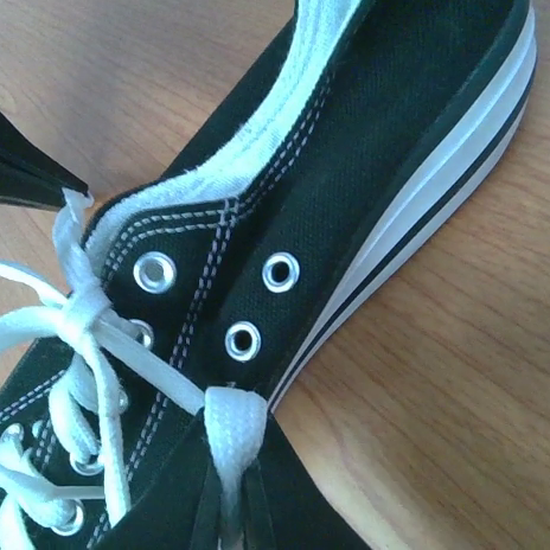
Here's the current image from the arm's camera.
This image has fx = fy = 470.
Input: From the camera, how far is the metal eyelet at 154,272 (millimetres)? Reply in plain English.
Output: It's about 109mm away.
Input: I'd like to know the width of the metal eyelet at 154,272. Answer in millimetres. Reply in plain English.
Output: Roughly 10mm.
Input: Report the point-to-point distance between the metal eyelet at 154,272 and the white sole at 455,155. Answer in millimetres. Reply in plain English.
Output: They're about 72mm apart.
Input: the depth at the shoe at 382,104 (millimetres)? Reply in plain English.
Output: 96mm or so.
